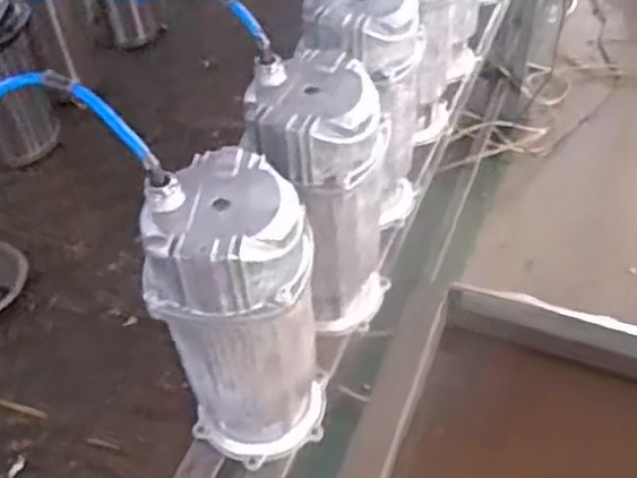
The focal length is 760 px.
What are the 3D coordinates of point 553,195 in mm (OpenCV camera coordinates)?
(754, -140, 2378)

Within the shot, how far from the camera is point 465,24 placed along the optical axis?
114.3 centimetres

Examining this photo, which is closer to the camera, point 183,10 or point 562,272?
point 183,10

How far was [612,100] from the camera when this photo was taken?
2.495m

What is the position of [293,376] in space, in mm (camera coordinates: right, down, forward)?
(-22, 123, 688)

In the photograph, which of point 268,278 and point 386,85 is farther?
point 386,85

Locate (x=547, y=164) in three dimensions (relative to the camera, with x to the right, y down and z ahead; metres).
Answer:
(0.733, -0.238, 2.382)

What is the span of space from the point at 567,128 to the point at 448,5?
1.628 metres

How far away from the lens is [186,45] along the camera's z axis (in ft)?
4.431

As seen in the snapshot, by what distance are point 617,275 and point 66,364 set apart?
6.020 feet

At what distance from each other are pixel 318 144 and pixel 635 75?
2190 millimetres

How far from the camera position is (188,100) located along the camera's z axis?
4.472 ft

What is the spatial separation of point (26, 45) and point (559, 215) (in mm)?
1764

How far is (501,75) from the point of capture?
2283 mm

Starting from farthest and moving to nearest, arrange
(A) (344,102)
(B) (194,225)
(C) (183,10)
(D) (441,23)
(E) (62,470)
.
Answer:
(C) (183,10)
(D) (441,23)
(E) (62,470)
(A) (344,102)
(B) (194,225)

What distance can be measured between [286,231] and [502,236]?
1.878 meters

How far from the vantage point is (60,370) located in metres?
0.866

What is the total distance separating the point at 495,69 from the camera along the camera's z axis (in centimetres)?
228.3

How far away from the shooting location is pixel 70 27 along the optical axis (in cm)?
112.9

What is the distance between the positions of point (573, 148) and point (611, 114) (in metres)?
0.202

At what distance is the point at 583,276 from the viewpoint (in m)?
2.293

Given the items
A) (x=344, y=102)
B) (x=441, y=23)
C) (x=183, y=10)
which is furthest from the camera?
(x=183, y=10)

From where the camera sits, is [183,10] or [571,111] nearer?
[183,10]
